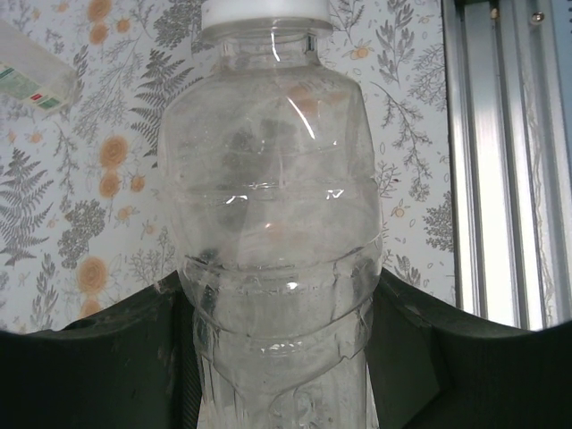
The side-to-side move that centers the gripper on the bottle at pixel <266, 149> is 0.4 cm left.
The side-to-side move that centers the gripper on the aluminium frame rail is 19.7 cm right.
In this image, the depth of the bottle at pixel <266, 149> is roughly 7.5 cm.
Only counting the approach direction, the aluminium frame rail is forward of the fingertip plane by 18.2 cm.
